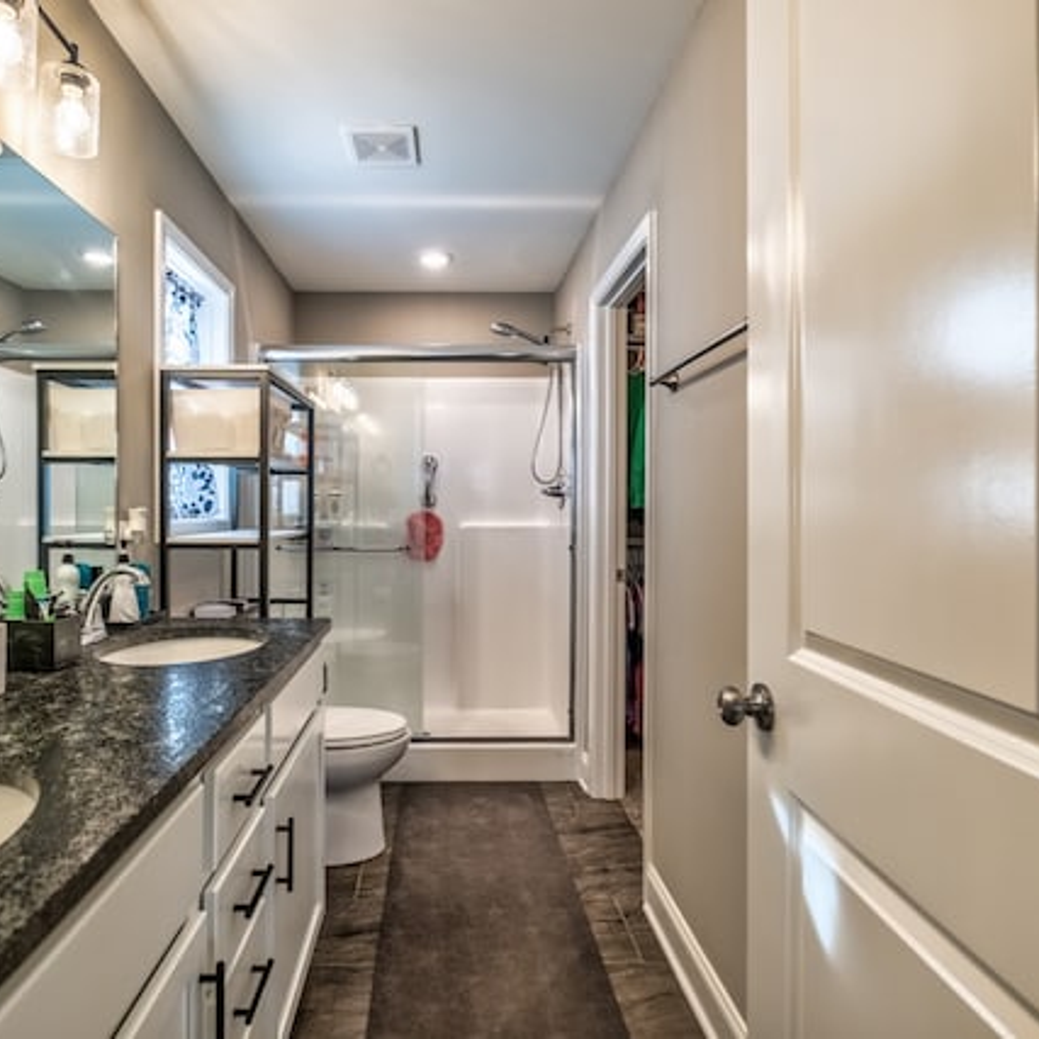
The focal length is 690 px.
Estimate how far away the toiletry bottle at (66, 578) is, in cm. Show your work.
Edges: (65, 552), (67, 611)
Physical span ≈ 13.2 cm
Apparent span = √((67 − 65)² + (611 − 552)²) = 59 px
Depth = focal length × physical span / apparent span = 690 × 13.2 / 59 = 154.4 cm
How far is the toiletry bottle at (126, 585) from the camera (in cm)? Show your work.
Edges: (124, 548), (124, 624)
Physical span ≈ 19.7 cm
Apparent span = 624 − 548 = 76 px
Depth = focal length × physical span / apparent span = 690 × 19.7 / 76 = 178.9 cm
